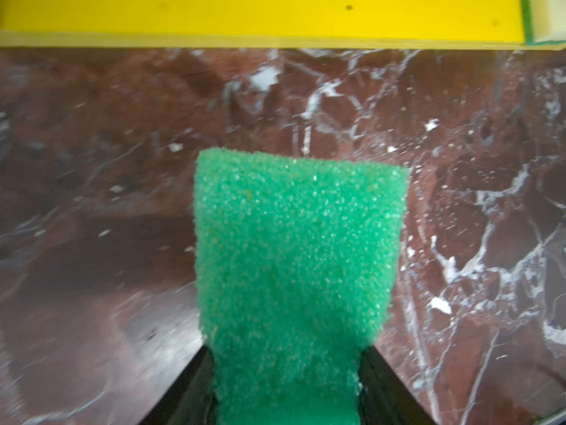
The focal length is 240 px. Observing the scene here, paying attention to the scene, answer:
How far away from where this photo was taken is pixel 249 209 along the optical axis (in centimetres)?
7.3

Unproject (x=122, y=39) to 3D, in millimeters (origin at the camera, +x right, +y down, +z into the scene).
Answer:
(-95, -95, 142)

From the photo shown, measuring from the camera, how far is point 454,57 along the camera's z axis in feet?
0.739

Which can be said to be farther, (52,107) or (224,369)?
(52,107)

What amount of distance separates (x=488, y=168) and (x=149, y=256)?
0.316 meters

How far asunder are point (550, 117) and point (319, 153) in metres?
0.300

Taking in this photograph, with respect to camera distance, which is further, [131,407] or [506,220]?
[506,220]

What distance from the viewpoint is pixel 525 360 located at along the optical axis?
26.1cm

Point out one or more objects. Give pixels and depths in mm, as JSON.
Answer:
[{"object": "green-faced sponge", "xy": [299, 258], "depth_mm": 76}]

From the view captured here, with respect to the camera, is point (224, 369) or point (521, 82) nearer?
point (224, 369)

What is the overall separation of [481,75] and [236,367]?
1.053 ft

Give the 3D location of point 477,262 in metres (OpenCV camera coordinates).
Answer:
(0.197, 0.047, 0.237)

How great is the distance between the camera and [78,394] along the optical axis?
0.144 m

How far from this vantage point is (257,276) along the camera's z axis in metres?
0.076

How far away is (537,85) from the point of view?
0.860 ft

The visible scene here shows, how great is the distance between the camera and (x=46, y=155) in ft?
0.452

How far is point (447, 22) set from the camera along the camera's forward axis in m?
0.206

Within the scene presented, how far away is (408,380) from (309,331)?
19.9 cm
